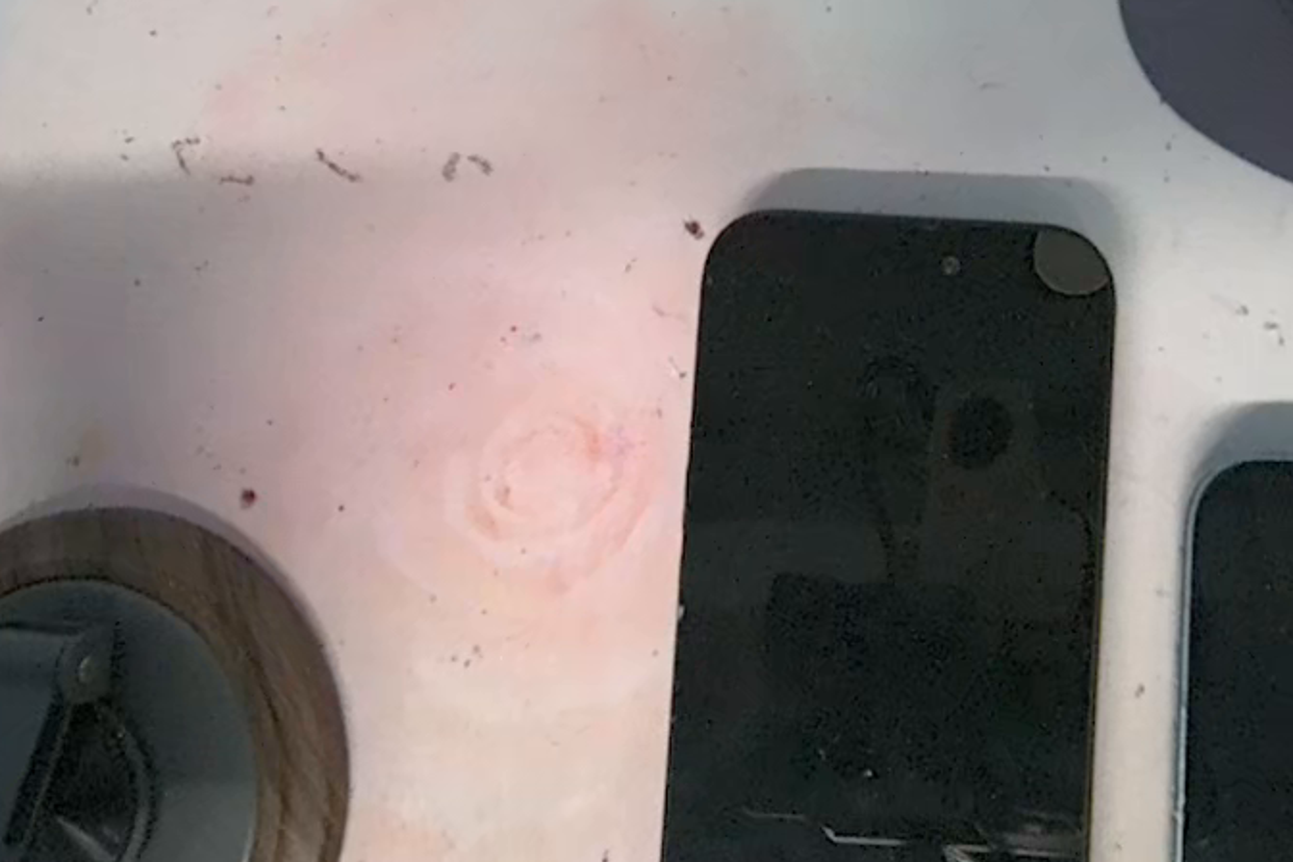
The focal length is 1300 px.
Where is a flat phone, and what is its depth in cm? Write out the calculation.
Position in the image: (870, 703)
Endpoints: (672, 685), (1094, 709)
Span in pixels = √((1094 − 672)² + (709 − 685)²) = 423 px
True span ≈ 7.2 cm
Depth = focal length × true span ÷ span in pixels = 1300 × 7.2 ÷ 423 = 22.1 cm
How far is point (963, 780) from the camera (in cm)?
22.0
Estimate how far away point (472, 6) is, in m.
0.25
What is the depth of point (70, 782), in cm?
22.7
